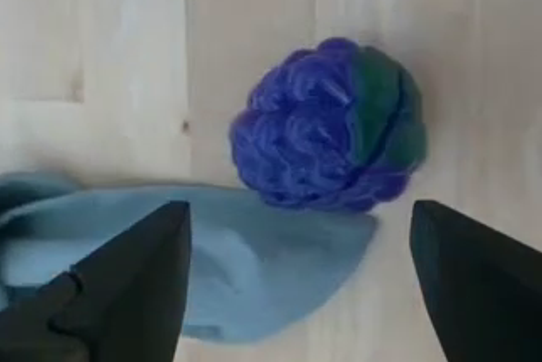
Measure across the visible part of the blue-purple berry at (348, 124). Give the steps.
Actual size ≈ 5.3 cm
Endpoints: (233, 124), (425, 124)
Size in pixels = 425 - 233 = 192 px
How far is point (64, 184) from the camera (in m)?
0.223
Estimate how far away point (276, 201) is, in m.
0.156
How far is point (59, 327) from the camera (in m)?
0.059
